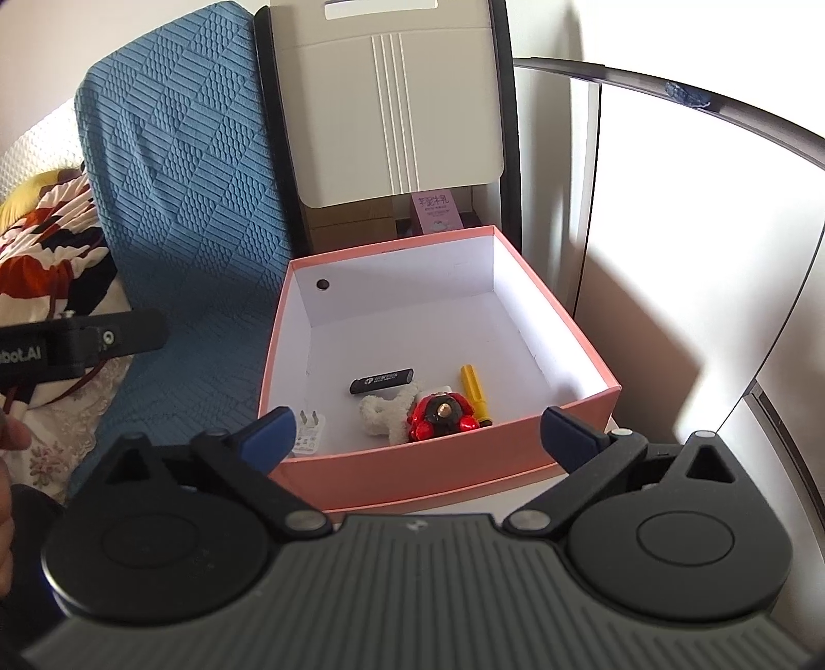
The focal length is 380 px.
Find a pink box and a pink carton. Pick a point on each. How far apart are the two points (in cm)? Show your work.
Pink box: at (438, 467), depth ≈ 28.5 cm
Pink carton: at (436, 213), depth ≈ 143.1 cm
Difference in the image plane ≈ 51.8 cm
Depth difference = 143.1 - 28.5 = 114.6 cm
Distance = √(difference in the image plane² + depth difference²) = √(51.8² + 114.6²) = 125.8 cm
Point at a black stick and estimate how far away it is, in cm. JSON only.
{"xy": [382, 380], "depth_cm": 44.3}
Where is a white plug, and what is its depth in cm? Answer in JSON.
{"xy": [308, 436], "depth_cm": 35.6}
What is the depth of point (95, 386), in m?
0.445
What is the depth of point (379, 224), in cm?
119.6
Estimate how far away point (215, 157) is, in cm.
46.2
